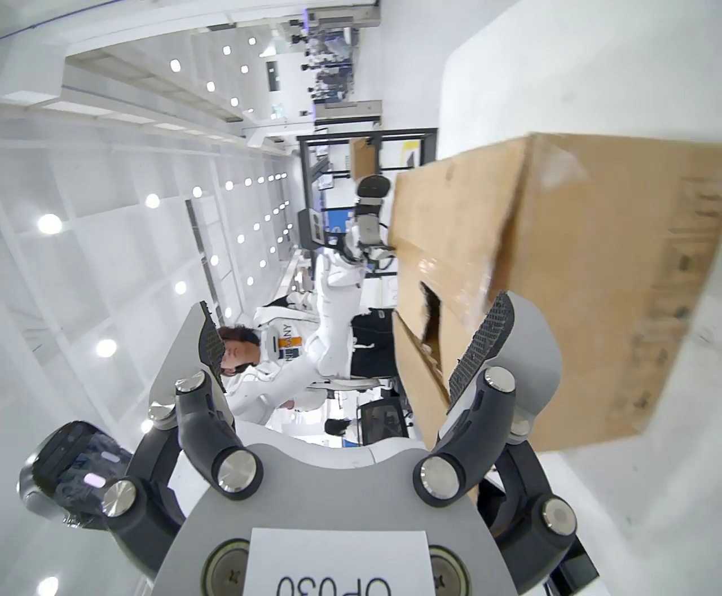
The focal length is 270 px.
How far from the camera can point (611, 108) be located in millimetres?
212

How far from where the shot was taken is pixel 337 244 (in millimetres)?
509

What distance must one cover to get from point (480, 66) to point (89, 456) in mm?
973

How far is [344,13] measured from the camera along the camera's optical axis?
3.200 metres

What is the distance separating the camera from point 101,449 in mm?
499

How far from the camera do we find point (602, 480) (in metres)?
0.244

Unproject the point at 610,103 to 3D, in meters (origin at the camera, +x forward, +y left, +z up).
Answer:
(0.211, -0.240, 0.166)

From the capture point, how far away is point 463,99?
0.467 m

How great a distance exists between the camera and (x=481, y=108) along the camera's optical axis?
0.415 metres

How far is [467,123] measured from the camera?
1.528ft

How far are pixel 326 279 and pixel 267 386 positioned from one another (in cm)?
37.6

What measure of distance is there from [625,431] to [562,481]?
0.533 feet

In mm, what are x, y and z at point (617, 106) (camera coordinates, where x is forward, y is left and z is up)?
(205, -241, 159)

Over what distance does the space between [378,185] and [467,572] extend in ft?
1.425

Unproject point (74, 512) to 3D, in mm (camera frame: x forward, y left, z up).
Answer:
(427, 489, -409)

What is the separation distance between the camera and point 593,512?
254mm

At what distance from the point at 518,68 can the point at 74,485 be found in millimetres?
964

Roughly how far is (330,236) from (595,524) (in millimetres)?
535
